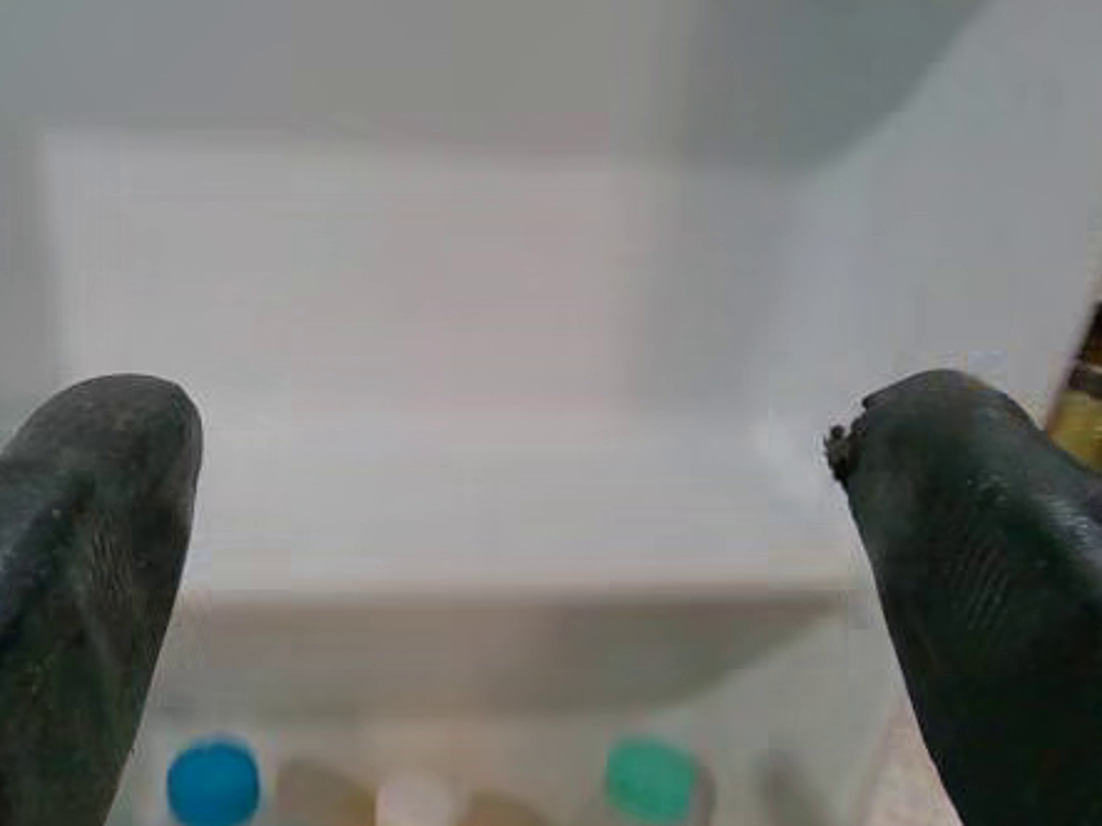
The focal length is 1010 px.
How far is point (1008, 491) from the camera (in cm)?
7.6
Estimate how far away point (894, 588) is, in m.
0.090
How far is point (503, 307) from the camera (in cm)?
27.6
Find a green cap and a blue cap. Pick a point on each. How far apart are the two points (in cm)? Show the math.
Green cap: pixel (652, 777), depth ≈ 33.7 cm
Blue cap: pixel (215, 787), depth ≈ 31.2 cm
Difference across the image ≈ 14.1 cm
Depth difference = 33.7 - 31.2 = 2.5 cm
Distance = sqrt(difference across the image^2 + depth difference^2) = sqrt(14.1^2 + 2.5^2) = 14.3 cm
